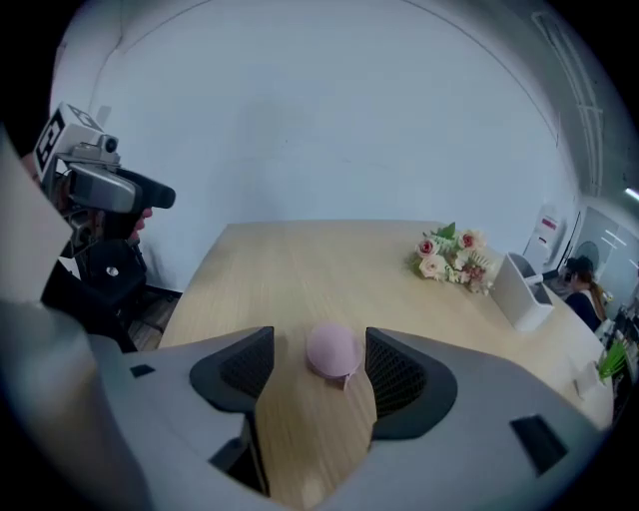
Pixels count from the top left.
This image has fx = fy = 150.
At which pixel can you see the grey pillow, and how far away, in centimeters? grey pillow not found
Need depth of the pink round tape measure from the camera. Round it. roughly 12 centimetres
